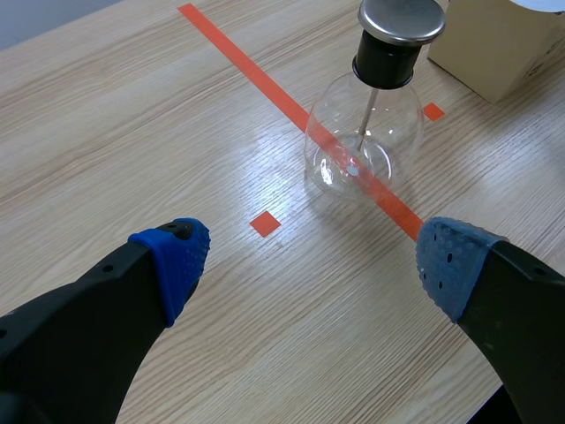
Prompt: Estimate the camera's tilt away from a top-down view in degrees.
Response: About 28 deg.

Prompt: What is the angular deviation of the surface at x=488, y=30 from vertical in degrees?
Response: About 0 deg.

